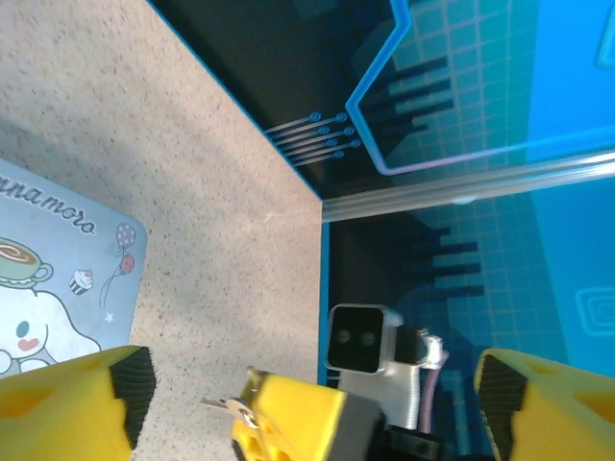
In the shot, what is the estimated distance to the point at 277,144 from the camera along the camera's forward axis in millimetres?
685

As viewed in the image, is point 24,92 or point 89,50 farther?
point 89,50

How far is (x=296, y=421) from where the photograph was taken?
0.496 feet

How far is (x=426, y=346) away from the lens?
0.23 meters

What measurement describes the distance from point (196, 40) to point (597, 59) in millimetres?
537

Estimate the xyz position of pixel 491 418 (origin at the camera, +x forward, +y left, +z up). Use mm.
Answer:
(92, -46, -47)

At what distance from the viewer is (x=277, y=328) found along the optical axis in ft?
1.89

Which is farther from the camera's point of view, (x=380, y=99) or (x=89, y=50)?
(x=380, y=99)

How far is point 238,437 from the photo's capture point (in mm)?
168

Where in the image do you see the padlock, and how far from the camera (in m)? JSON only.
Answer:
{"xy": [252, 384], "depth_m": 0.158}

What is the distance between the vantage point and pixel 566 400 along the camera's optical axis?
6.6 centimetres

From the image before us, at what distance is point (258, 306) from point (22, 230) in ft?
1.20

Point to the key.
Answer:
[227, 408]

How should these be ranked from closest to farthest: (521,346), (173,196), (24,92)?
(24,92), (173,196), (521,346)

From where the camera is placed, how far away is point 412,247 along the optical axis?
77.5cm

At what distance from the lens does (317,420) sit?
153 millimetres

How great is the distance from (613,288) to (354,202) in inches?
19.19

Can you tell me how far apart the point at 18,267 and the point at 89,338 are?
58 millimetres

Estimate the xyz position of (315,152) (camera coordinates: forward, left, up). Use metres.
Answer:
(0.706, -0.015, 0.147)
